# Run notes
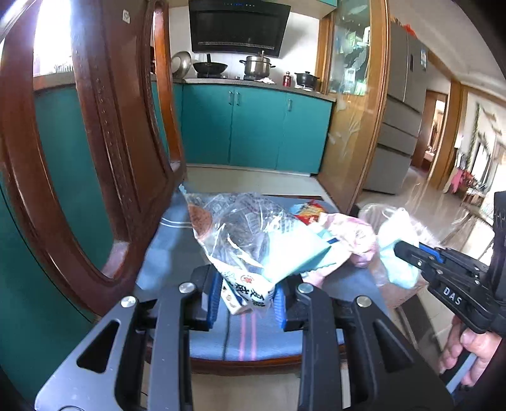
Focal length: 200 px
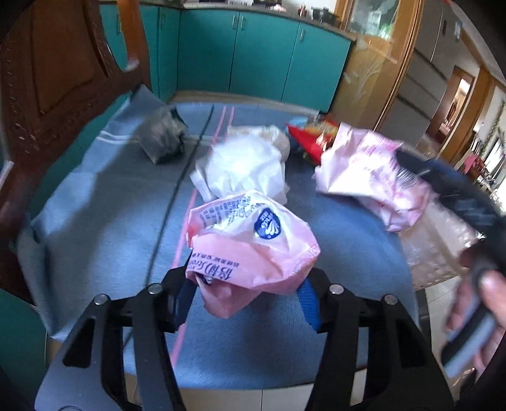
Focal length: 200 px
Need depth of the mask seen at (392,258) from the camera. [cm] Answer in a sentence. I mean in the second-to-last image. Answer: Relative to the camera, the mask seen at (392,258) sits at a depth of 16 cm.
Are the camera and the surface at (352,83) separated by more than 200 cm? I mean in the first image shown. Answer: No.
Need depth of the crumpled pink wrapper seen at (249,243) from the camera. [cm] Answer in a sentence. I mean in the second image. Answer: The image puts the crumpled pink wrapper seen at (249,243) at a depth of 9 cm.
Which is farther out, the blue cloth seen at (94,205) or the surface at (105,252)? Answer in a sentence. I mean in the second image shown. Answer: Of the pair the blue cloth seen at (94,205) and the surface at (105,252), the one farther out is the blue cloth seen at (94,205).
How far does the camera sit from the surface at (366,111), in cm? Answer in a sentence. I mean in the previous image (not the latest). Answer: The image puts the surface at (366,111) at a depth of 98 cm.
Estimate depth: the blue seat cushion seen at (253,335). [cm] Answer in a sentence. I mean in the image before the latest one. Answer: The range from the camera to the blue seat cushion seen at (253,335) is 21 cm.
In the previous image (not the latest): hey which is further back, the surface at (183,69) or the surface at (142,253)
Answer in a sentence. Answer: Between the surface at (183,69) and the surface at (142,253), the greater distance from the camera belongs to the surface at (183,69).
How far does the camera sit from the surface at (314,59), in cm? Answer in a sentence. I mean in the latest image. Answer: From the lens, the surface at (314,59) is about 108 cm away.
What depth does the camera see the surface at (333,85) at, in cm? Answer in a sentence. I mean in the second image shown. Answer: The distance from the camera to the surface at (333,85) is 122 cm.
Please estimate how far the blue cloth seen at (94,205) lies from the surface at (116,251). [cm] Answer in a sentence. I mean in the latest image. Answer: From the blue cloth seen at (94,205) to the surface at (116,251) it is 7 cm.
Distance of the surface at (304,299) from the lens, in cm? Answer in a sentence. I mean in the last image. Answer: The depth of the surface at (304,299) is 8 cm.
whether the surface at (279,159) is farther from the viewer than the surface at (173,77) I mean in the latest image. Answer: No.
